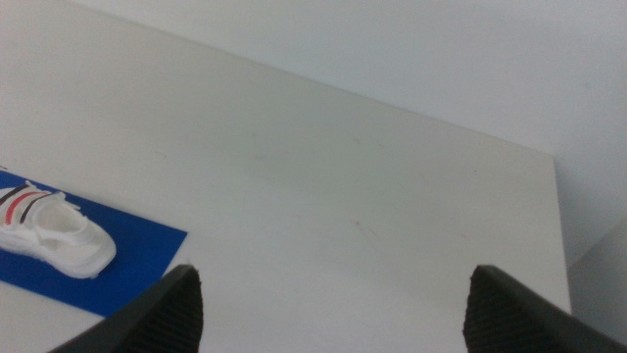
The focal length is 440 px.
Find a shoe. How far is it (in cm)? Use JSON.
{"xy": [49, 233], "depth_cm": 36.1}
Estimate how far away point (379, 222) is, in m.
0.480
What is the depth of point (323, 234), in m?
0.458
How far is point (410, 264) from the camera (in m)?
0.448
